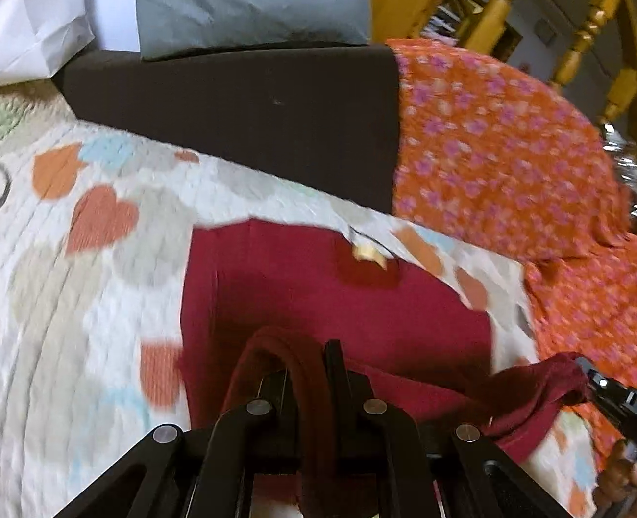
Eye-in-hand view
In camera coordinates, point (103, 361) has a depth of 19.4 cm.
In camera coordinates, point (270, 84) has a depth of 37.6 cm.
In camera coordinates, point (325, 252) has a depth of 36.0 cm.
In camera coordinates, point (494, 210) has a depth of 52.7 cm.
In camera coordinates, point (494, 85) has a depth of 35.0 cm.
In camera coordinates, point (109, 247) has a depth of 25.2 cm.
